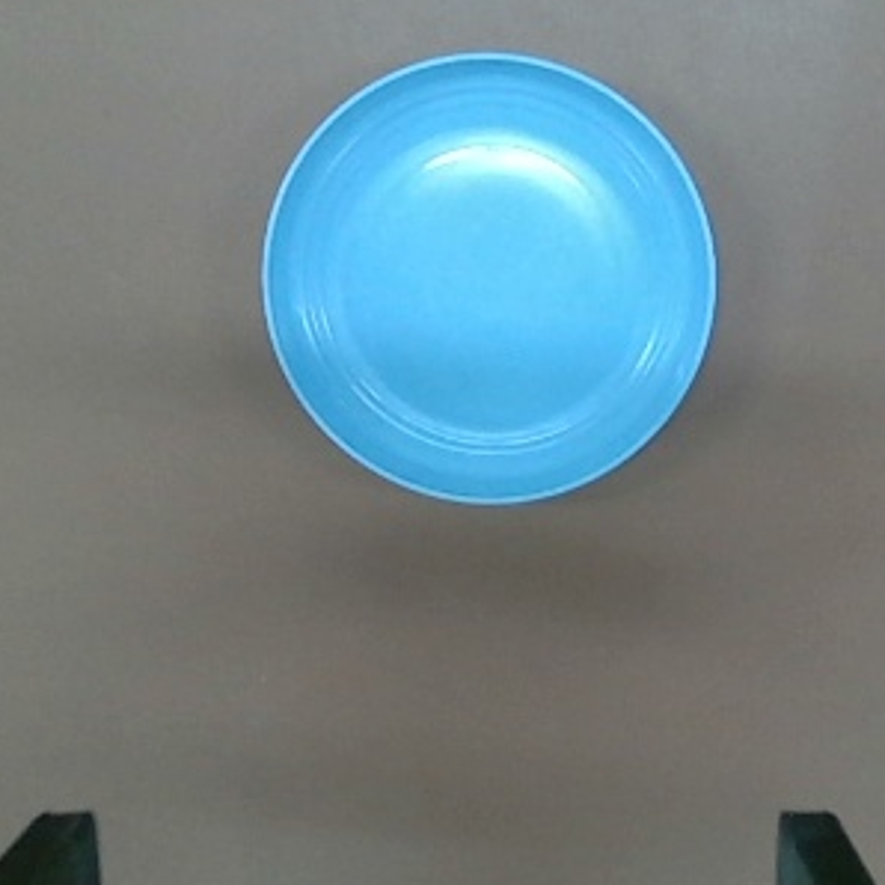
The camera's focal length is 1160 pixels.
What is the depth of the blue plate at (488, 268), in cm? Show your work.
True span ≈ 19.7 cm
Opposite edges: (490, 54), (490, 503)
Apparent span = 503 − 54 = 449 px
Depth = focal length × true span ÷ apparent span = 1160 × 19.7 ÷ 449 = 50.9 cm
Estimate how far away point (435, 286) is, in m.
0.52
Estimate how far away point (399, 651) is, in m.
0.57
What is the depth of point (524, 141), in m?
0.51
